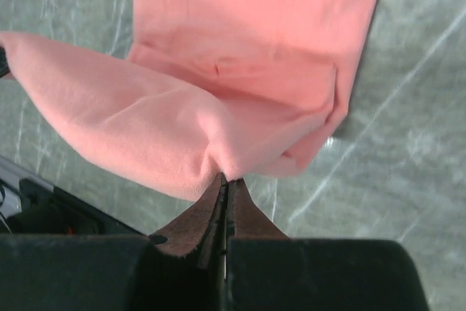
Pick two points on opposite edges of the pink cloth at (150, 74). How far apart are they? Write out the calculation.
Actual span: about 23.9 cm
Edge pixels: (13, 74), (354, 74)
Span in the image = 354 - 13 = 341 px
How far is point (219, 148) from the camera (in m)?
0.149
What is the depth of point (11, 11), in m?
0.451
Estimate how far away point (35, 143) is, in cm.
49.9
